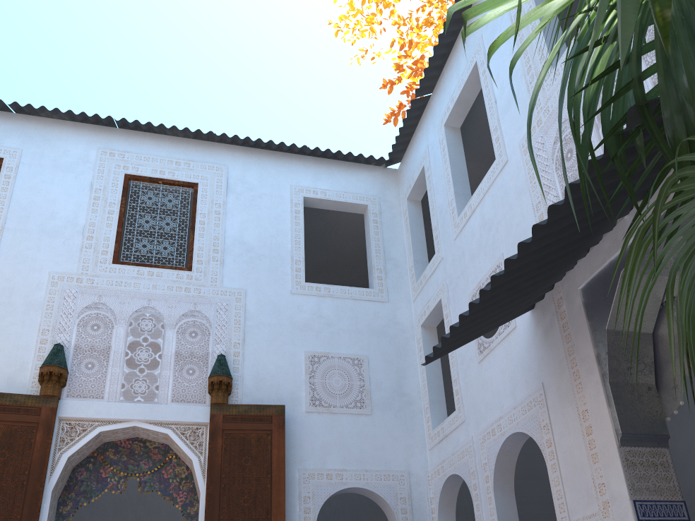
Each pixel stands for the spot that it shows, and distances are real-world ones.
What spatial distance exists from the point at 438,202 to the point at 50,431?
3.53 m

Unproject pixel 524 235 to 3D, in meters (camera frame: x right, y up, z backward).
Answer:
(1.09, 0.15, -3.89)

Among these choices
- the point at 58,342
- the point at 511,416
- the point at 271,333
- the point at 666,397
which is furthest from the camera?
the point at 271,333

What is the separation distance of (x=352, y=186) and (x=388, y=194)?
1.24 ft

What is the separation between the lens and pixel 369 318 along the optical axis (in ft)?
18.2

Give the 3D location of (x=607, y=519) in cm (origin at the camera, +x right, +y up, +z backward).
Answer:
(121, -120, -274)

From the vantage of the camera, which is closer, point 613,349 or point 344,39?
point 613,349

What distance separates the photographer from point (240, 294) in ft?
17.6

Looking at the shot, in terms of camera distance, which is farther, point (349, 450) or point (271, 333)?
point (271, 333)

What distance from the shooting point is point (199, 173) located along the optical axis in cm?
598

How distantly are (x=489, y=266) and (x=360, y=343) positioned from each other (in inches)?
60.4

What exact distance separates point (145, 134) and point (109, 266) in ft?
4.96

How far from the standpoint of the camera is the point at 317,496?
451 centimetres

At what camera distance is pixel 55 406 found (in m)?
4.36

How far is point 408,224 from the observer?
610cm

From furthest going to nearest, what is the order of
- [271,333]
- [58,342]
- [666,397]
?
[271,333] → [58,342] → [666,397]

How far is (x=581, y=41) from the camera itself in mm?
1834

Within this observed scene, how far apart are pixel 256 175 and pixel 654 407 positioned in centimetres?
429

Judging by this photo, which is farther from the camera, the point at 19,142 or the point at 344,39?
the point at 344,39

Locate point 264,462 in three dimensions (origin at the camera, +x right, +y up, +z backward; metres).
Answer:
(-0.62, -1.50, -4.46)

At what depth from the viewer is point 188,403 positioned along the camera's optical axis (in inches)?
185

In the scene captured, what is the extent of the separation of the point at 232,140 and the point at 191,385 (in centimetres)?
260

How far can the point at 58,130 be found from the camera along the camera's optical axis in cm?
586
